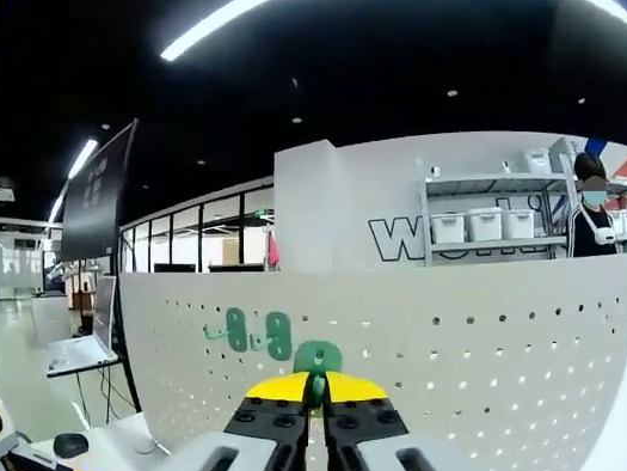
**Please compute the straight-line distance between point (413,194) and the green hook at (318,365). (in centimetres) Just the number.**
265.5

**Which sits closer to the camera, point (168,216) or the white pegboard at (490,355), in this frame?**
white pegboard at (490,355)

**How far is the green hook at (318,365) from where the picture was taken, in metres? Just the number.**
0.116

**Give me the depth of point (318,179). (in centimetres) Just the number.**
285.2

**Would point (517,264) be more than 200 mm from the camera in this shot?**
no

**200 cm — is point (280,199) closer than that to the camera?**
no

